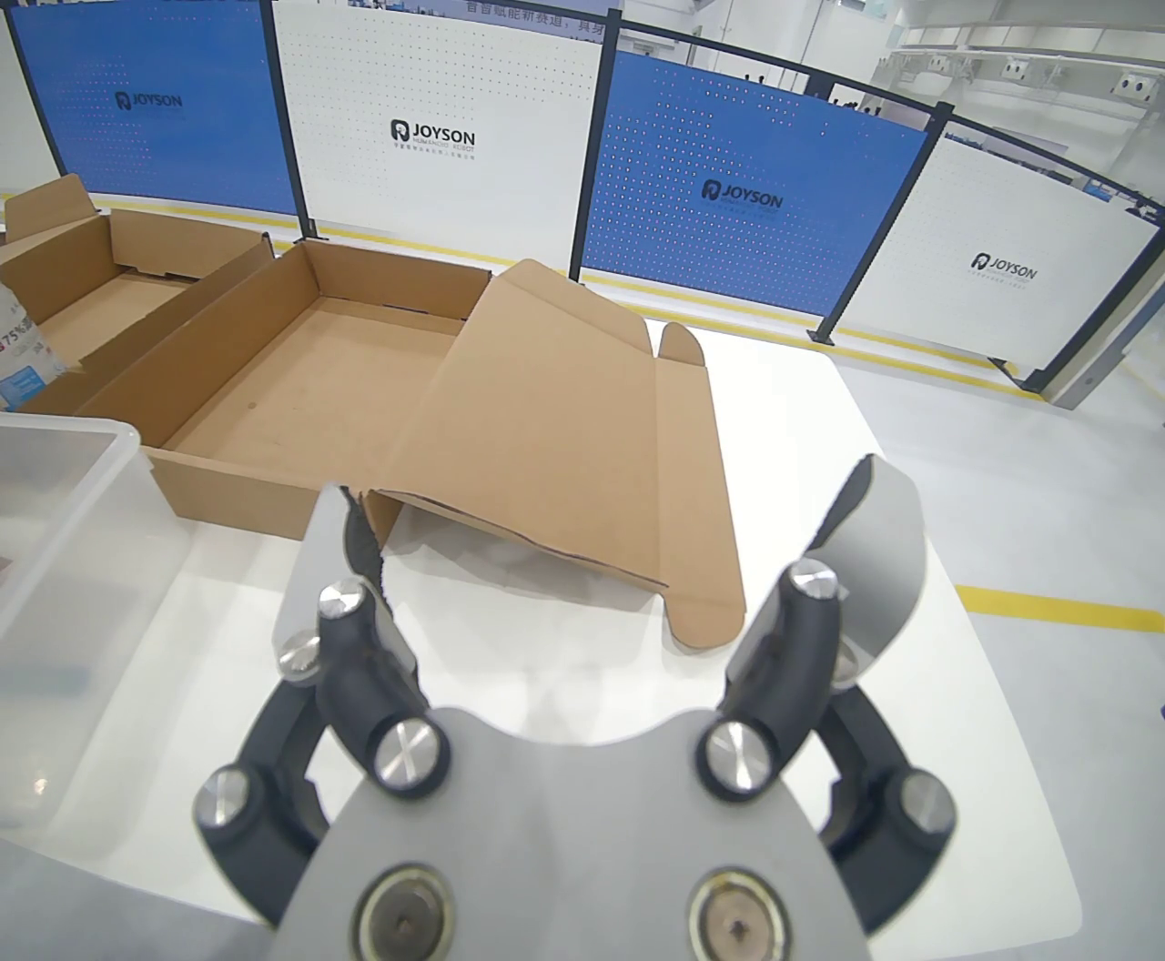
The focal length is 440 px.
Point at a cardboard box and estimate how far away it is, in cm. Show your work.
Location: (535, 421)
Edge pixels: (166, 339), (723, 482)
Size in pixels = sqrt((723 - 166)**2 + (482 - 339)**2) = 575 px
Real size ~ 48.0 cm
Distance = focal length * real size / size in pixels = 440 * 48.0 / 575 = 36.7 cm
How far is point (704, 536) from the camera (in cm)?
35.1
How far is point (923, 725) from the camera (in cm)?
27.6
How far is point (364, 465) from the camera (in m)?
0.348
